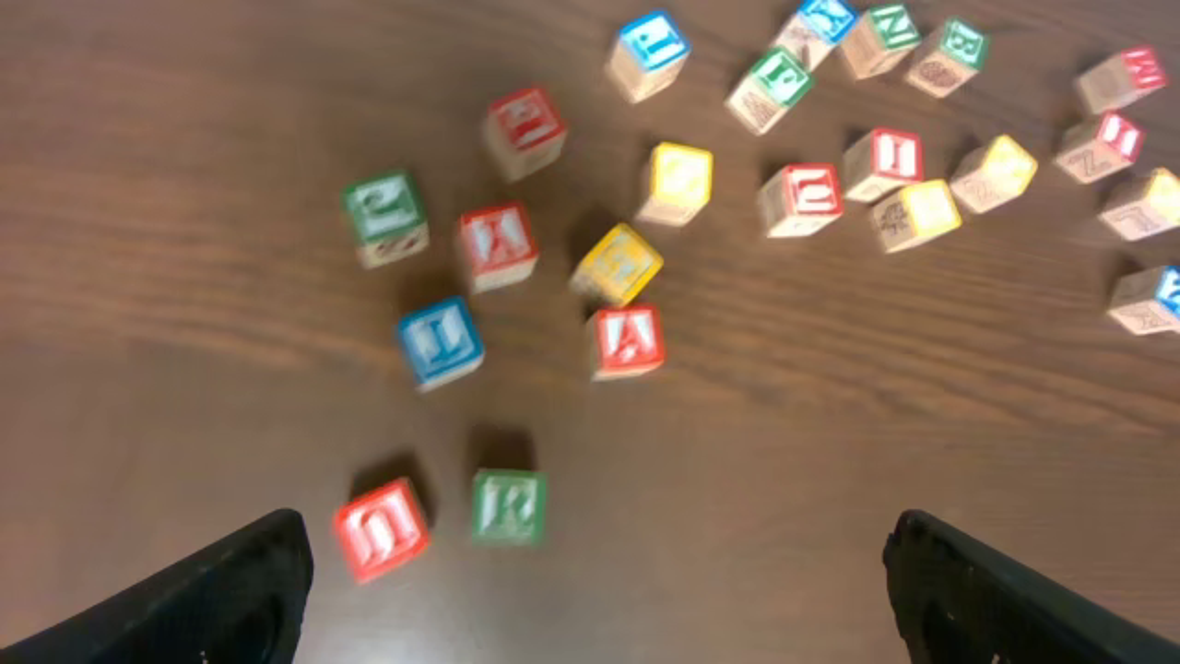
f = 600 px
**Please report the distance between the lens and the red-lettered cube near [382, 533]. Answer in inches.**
About 9.6 inches

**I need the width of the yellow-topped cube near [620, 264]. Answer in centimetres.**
About 3.8 centimetres

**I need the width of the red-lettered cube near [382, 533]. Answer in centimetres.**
About 3.3 centimetres

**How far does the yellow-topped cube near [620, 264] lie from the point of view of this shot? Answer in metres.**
About 0.291 metres

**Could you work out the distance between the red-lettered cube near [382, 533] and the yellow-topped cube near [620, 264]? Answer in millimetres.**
About 159 millimetres

